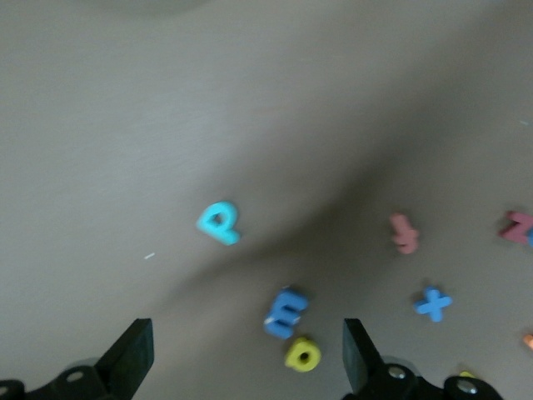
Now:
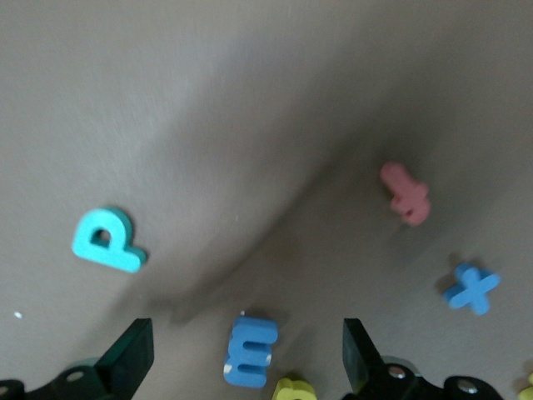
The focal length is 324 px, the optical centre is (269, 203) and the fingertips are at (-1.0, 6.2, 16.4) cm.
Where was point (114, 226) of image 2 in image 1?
[227, 213]
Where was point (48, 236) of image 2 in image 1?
[183, 212]
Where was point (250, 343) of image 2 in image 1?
[287, 307]
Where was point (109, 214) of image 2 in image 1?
[226, 206]
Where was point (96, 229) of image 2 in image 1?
[214, 214]
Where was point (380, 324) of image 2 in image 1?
[370, 316]
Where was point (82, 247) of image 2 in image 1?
[202, 223]
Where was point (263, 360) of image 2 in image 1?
[293, 320]
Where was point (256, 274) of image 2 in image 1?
[302, 263]
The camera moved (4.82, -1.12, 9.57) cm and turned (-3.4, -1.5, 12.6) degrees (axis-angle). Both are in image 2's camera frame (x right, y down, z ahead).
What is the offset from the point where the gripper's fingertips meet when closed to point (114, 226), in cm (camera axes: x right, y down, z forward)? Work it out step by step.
In image 1: (227, 213)
Lens distortion: small
Corrected for the turn = (227, 213) rotated by (3.4, 1.5, -12.6) degrees = (237, 202)
Shift in x = 237 − 114 = 123 px
Pixels from centre = 237 − 269 = -32 px
Depth = (focal length × move right − pixels from centre × move ahead) / shift = (324 × 4.82 − (-32) × 9.57) / 123 = (1561.68 − (-306.24)) / 123 = 1867.92 / 123 = 15.2 cm
Right of the camera = (x − centre x) × depth / focal length = (114 − 269) × 15.2 / 324 = -7.3 cm
Down from the camera = (y − centre y) × depth / focal length = (226 − 203) × 15.2 / 324 = 1.1 cm
From the fingertips = (right, down, depth) − fingertips = (-7.3, 1.1, 15.2) − (-1.0, 6.2, 16.4) = (-6.3, -5.1, -1.2) cm
Between the fingers? no
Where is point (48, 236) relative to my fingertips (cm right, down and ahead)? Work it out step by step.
In image 1: (183, 212)
Lens distortion: small
Corrected for the turn = (183, 212) rotated by (3.4, 1.5, -12.6) degrees = (194, 210)
Shift in x = 194 − 48 = 146 px
Pixels from centre = 194 − 269 = -75 px
Depth = (focal length × move right − pixels from centre × move ahead) / shift = (324 × 4.82 − (-75) × 9.57) / 146 = (1561.68 − (-717.75)) / 146 = 2279.43 / 146 = 15.6 cm
Right of the camera = (x − centre x) × depth / focal length = (48 − 269) × 15.6 / 324 = -10.6 cm
Down from the camera = (y − centre y) × depth / focal length = (236 − 203) × 15.6 / 324 = 1.6 cm
From the fingertips = (right, down, depth) − fingertips = (-10.6, 1.6, 15.6) − (-1.0, 6.2, 16.4) = (-9.6, -4.6, -0.8) cm
Between the fingers? no
